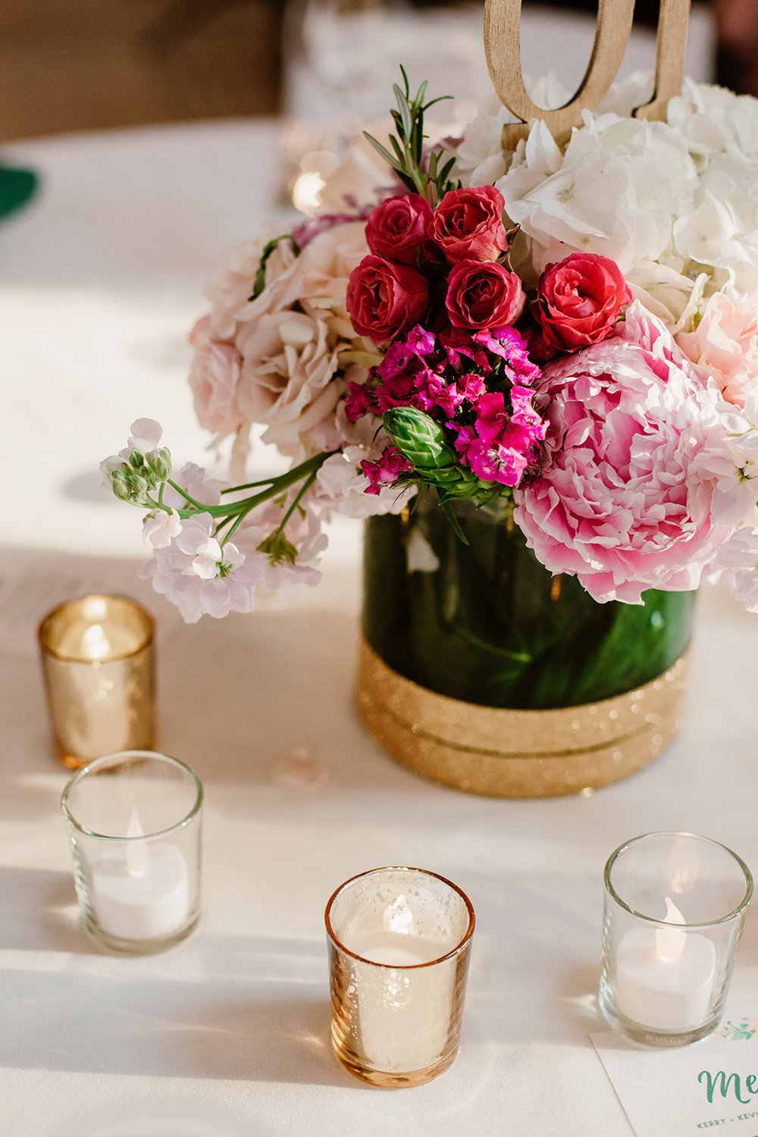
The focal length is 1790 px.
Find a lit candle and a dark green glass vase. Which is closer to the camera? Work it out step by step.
Lit candle: at (401, 993), depth ≈ 65.6 cm
Dark green glass vase: at (509, 648), depth ≈ 78.4 cm
Compare the depths: 65.6 < 78.4
Closer: lit candle
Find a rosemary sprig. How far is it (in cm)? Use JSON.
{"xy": [412, 145], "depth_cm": 71.3}
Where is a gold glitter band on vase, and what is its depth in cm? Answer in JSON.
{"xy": [519, 734], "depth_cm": 80.4}
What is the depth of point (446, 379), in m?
0.66
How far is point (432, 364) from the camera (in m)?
0.67
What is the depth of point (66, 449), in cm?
109.6
